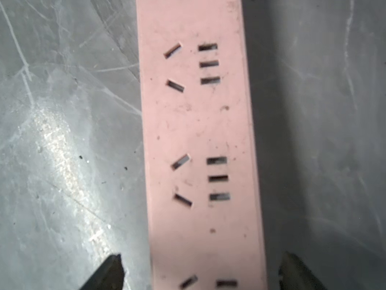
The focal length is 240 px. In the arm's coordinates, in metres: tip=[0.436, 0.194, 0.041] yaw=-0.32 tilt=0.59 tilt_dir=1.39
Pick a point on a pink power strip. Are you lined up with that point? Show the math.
Pink power strip: pixel (200, 106)
Where the gripper would land: (195, 268)
Gap right in the picture: about 0.002 m
Gap up in the picture: about 0.058 m
Picture right, in the arm's axes = (cos(yaw), sin(yaw)) = (cos(-0.32), sin(-0.32)) = (0.949, -0.315)
Picture up, in the arm's axes = (-sin(yaw), cos(yaw)) = (0.315, 0.949)
Move = gap right * picture right + gap up * picture up = 0.002 * (0.949, -0.315) + 0.058 * (0.315, 0.949) = (0.020, 0.054) m
Target = tip + move = (0.436, 0.194) + (0.020, 0.054) = (0.456, 0.248) m
Length of the move = sqrt(0.020^2 + 0.054^2) = 0.058 m
Lined up (within 0.02 m)? 0.058 >= 0.02, so no
